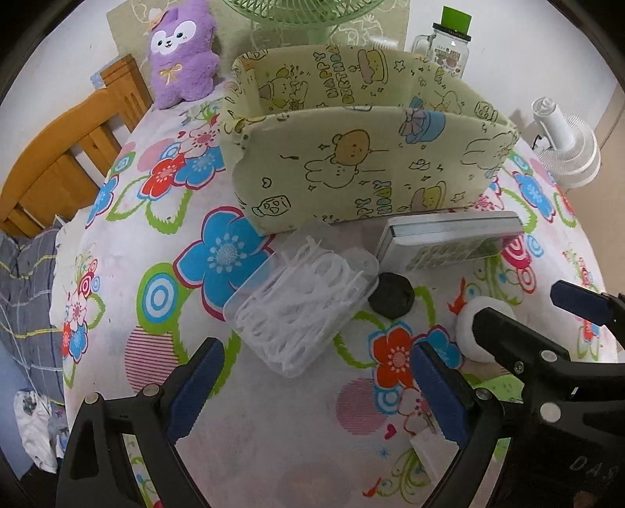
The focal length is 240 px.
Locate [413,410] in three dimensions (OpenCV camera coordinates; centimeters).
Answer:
(6.3, 8.9, 12.7)

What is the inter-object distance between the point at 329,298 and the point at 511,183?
0.274 metres

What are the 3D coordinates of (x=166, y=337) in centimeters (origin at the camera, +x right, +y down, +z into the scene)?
(-10.9, 4.7, 14.8)

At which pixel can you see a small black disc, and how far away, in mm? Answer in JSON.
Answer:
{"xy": [390, 296], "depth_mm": 155}

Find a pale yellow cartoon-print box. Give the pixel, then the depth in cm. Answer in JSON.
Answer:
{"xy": [363, 172], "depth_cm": 12.6}

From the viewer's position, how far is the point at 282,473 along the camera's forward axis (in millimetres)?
113

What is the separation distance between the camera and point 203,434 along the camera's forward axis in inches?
4.78

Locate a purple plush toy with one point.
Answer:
(181,50)

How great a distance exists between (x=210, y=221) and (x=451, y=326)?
0.671 ft

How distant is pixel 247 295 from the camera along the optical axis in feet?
0.474

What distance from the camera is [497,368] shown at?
133 mm

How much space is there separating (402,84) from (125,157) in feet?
1.258

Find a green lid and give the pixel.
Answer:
[457,20]

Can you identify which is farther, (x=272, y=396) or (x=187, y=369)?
(x=272, y=396)

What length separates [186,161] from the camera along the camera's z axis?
0.222m

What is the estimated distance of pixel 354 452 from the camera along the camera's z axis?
11.8 cm

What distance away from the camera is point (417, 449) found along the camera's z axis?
108 millimetres

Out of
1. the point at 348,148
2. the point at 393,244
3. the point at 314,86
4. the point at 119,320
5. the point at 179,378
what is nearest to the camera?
the point at 179,378

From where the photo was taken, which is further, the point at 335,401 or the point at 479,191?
the point at 479,191

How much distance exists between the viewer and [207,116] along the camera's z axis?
0.864ft

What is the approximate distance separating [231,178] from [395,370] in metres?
0.148

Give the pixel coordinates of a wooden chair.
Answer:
(66, 156)
